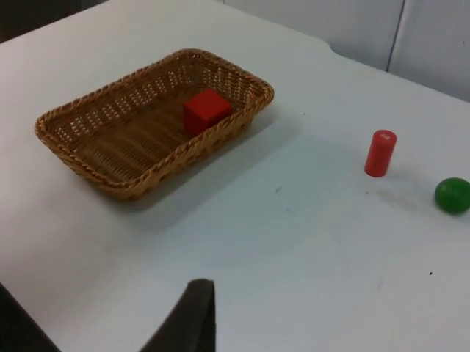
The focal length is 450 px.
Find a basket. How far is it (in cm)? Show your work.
Position in the image: (147, 121)
Edge pixels: (68, 166), (259, 77)
Span in pixels = sqrt((259 - 68)^2 + (166 - 77)^2) = 211 px
Physical span: about 29.9 cm
Depth = focal length * physical span / span in pixels = 450 * 29.9 / 211 = 63.8 cm
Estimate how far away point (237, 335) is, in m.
0.442
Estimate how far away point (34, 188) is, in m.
0.592
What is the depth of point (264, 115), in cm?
70.5
